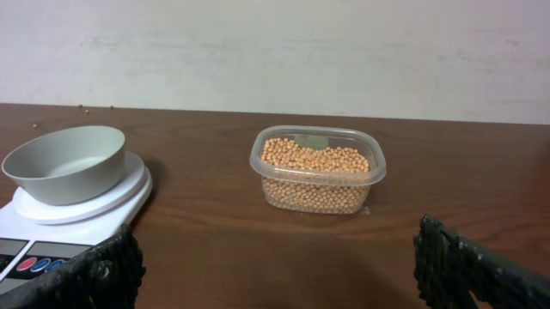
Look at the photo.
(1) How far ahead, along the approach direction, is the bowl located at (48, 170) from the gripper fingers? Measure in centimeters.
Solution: 23cm
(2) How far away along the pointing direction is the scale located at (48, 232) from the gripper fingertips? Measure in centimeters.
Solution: 15cm
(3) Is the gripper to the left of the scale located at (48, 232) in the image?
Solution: No
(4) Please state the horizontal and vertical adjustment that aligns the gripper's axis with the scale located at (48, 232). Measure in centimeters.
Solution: 24cm left, then 12cm down
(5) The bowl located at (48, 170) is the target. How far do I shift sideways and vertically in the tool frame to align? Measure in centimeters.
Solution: 28cm left, then 9cm down
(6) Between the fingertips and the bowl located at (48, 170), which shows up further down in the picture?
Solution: The fingertips
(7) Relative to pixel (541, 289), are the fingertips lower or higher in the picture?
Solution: Higher
